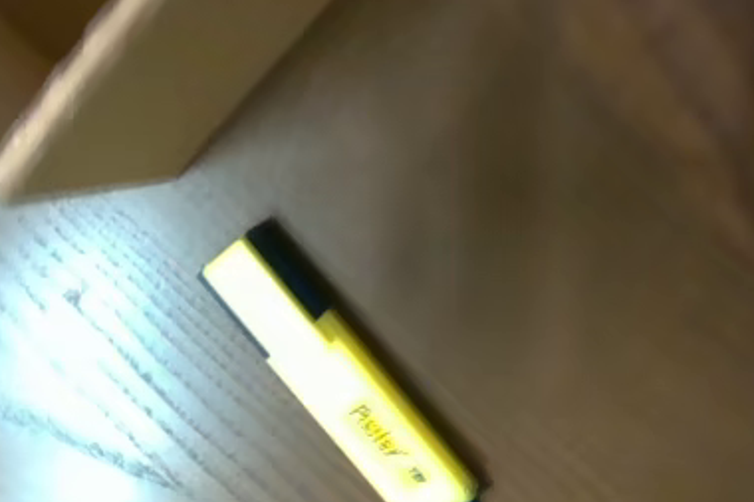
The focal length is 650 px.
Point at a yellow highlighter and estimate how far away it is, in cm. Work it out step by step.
Pixel: (270, 290)
Edge pixels: (312, 413), (376, 364)
Apparent size = sqrt((376 - 312)^2 + (413 - 364)^2) = 81 px
Physical size: about 2.5 cm
Distance = focal length * physical size / apparent size = 650 * 2.5 / 81 = 20.1 cm
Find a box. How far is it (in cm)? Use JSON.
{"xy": [76, 88], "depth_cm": 9.3}
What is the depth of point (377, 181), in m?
0.191
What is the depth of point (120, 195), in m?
0.200
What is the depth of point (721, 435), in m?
0.203
